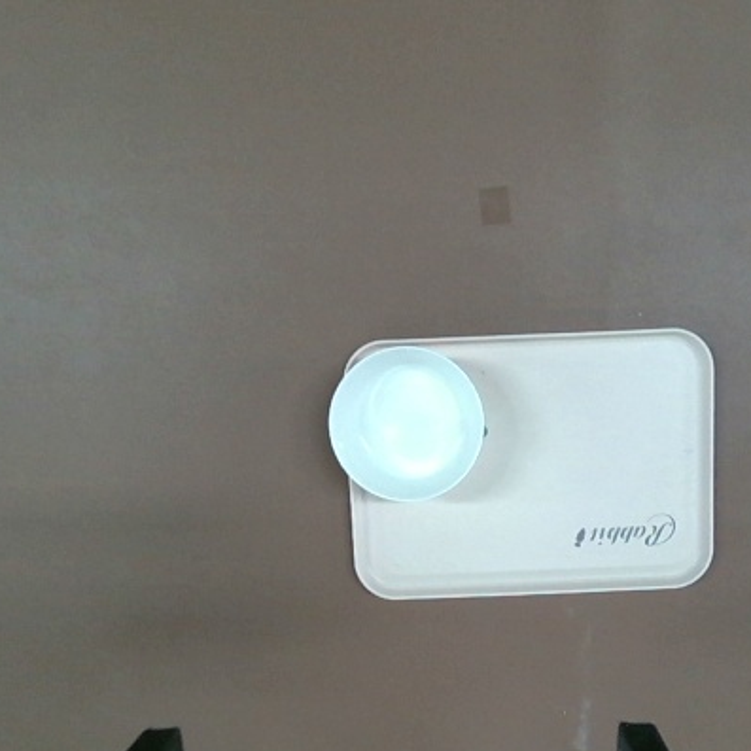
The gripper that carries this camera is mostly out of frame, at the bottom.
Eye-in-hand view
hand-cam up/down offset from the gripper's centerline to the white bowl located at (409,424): 0.054 m up.
